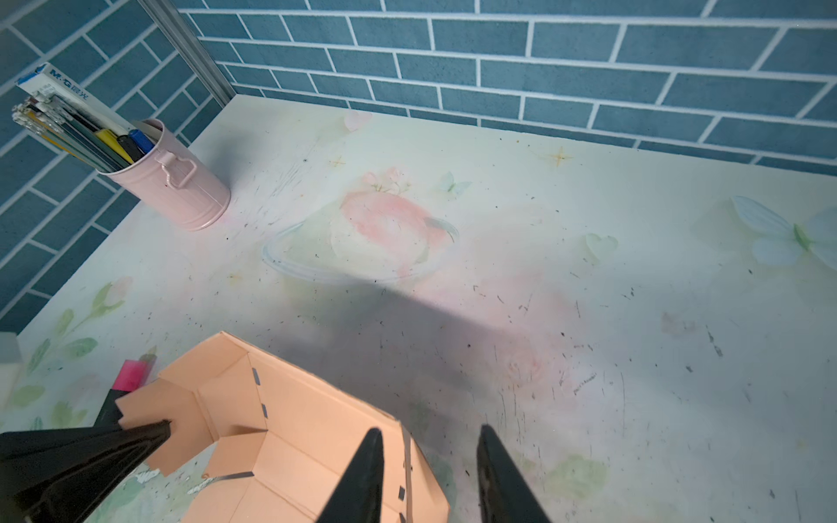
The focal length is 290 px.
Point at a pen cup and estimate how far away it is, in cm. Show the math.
Pixel: (167, 178)
Edges: (151, 206), (194, 155)
Size in the image = √((194 − 151)² + (206 − 155)²) = 67 px
Physical size ≈ 9.0 cm
Depth = focal length × physical size / size in the image = 290 × 9.0 / 67 = 39.0 cm
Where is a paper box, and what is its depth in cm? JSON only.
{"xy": [228, 382], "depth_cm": 23.4}
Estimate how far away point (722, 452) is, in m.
0.244
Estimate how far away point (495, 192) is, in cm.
40.4
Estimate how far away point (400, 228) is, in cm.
40.4
